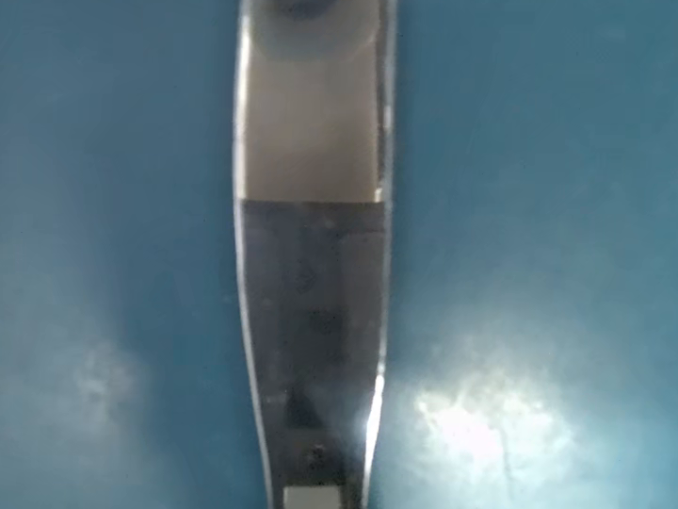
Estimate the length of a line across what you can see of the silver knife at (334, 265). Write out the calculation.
Physical size ≈ 1.6 cm
Endpoints: (238, 262), (387, 267)
Size in pixels = √((387 - 238)² + (267 - 262)²) = 149 px
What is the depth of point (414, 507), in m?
0.088
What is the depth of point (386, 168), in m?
0.066
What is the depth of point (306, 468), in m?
0.080
